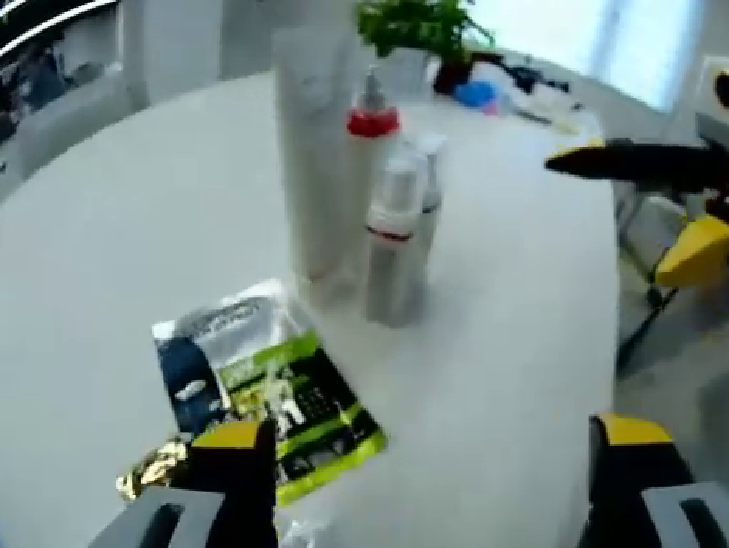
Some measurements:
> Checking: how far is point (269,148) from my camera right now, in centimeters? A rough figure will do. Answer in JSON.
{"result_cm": 47}
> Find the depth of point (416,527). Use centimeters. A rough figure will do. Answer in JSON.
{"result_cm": 14}
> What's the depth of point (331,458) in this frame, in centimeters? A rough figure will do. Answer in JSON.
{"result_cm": 17}
